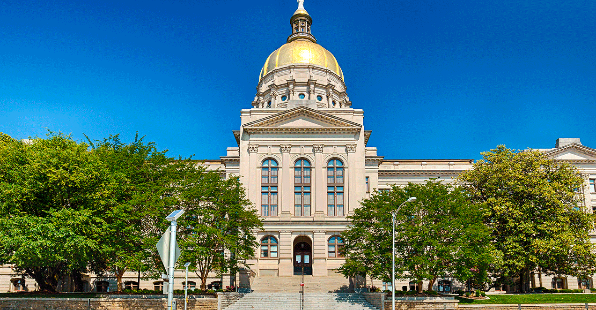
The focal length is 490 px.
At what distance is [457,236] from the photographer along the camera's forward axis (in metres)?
37.6

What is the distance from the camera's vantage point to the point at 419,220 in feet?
128

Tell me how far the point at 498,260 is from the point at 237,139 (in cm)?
3719

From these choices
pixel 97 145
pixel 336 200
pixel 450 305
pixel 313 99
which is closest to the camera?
pixel 450 305

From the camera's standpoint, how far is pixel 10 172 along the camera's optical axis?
3272cm

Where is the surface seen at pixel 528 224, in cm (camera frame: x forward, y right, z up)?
(4264, 2041, -617)

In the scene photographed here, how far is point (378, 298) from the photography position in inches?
1502

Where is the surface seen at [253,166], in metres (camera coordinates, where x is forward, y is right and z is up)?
(56.99, -5.13, -1.32)

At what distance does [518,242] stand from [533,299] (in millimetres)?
7435

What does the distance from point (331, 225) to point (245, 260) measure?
10995mm

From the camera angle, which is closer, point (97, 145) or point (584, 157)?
point (97, 145)

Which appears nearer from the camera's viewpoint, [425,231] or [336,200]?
[425,231]

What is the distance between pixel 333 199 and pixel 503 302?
2409 centimetres

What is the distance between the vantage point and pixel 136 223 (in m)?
37.2

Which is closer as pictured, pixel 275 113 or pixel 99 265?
pixel 99 265

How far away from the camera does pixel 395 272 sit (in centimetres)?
3764

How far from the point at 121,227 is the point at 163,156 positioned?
8226mm

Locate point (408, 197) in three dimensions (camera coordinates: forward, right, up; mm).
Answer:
(40164, 9118, -3530)

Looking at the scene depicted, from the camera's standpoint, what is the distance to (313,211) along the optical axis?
55391 millimetres

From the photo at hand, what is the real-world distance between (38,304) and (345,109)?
1612 inches

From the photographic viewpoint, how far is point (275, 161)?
5777cm

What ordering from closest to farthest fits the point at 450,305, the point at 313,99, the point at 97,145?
the point at 450,305
the point at 97,145
the point at 313,99

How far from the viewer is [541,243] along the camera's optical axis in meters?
41.0
